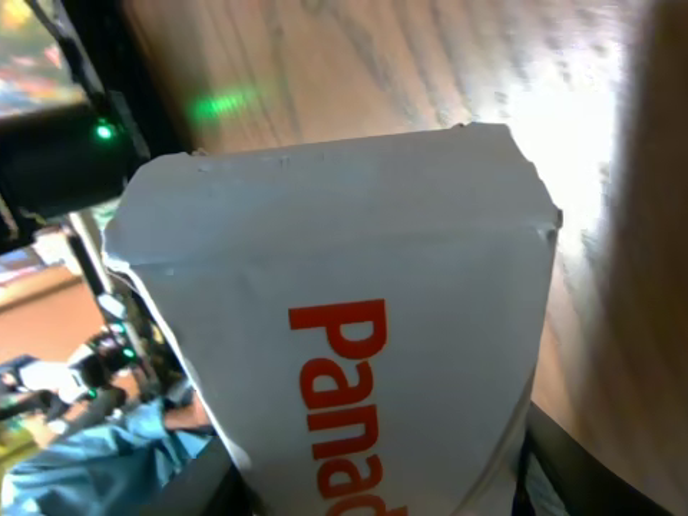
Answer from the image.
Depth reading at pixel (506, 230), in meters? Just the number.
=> 0.055
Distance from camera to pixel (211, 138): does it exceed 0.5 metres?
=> no
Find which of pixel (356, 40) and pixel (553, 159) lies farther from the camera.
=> pixel (356, 40)
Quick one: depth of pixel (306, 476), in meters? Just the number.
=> 0.071
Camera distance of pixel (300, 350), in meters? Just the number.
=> 0.061
